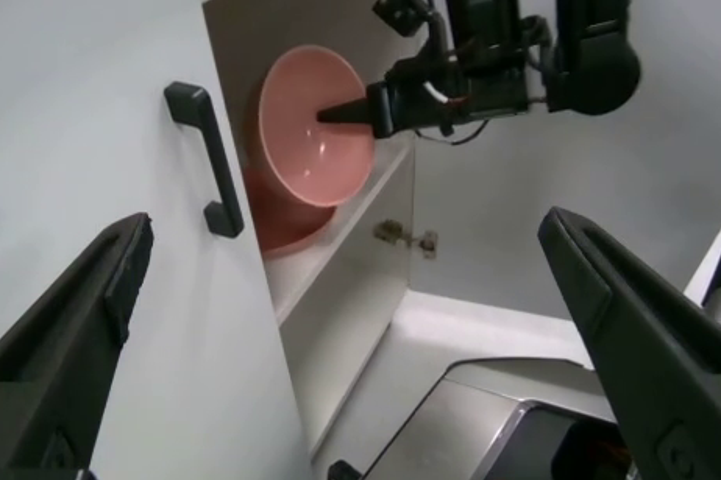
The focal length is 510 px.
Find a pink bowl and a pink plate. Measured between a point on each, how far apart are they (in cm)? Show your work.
Pink bowl: pixel (312, 158), depth: about 50.8 cm
Pink plate: pixel (292, 223), depth: about 54.2 cm
Offset in the image plane: about 6.6 cm
Depth offset = 54.2 - 50.8 = 3.4 cm
Total distance = sqrt(offset in the image plane^2 + depth offset^2) = sqrt(6.6^2 + 3.4^2) = 7.4 cm
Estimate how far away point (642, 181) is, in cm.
60.8
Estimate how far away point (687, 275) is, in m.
0.673
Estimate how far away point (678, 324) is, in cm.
9.0
